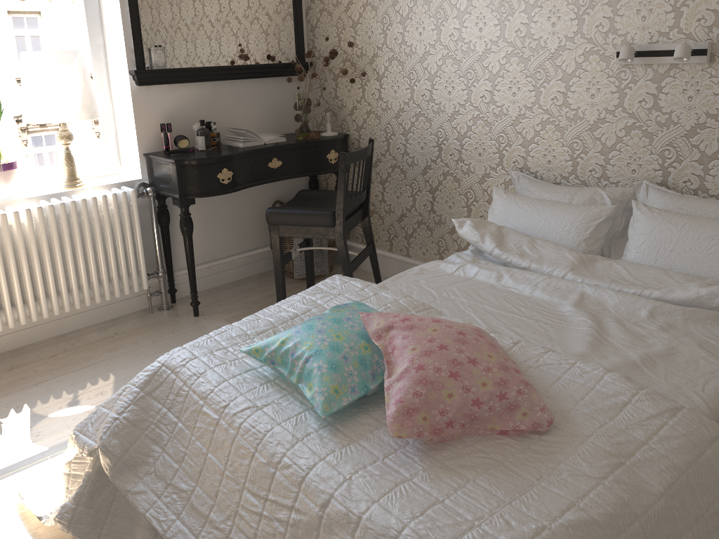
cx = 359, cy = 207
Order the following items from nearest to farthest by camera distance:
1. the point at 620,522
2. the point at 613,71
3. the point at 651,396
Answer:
the point at 620,522
the point at 651,396
the point at 613,71

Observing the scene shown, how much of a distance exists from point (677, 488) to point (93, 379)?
2244mm

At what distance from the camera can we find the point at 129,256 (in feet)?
10.0

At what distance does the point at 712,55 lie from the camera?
215 centimetres

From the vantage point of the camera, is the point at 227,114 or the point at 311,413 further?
the point at 227,114

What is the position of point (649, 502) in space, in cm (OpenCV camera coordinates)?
(51, 52, 109)

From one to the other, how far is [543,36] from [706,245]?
1.11m

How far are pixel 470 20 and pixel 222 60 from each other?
54.1 inches

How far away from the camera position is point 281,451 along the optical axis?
50.3 inches

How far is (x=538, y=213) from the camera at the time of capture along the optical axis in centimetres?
242

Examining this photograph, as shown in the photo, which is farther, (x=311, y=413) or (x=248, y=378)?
(x=248, y=378)

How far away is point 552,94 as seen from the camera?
263 centimetres

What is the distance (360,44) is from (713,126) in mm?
1861

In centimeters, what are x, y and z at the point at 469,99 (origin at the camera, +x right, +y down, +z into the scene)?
(52, -51, 295)

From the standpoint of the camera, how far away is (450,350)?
132cm

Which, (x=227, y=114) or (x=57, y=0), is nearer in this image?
(x=57, y=0)

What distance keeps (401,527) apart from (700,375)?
0.90m

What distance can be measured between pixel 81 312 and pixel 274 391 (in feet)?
6.57

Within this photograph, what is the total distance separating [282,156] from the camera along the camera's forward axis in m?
3.32

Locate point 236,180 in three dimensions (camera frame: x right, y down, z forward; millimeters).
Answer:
(-614, -136, 3103)

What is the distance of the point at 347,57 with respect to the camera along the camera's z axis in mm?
3527

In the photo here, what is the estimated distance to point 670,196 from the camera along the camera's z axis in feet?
7.34

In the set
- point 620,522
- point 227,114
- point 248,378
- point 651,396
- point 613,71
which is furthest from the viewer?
point 227,114
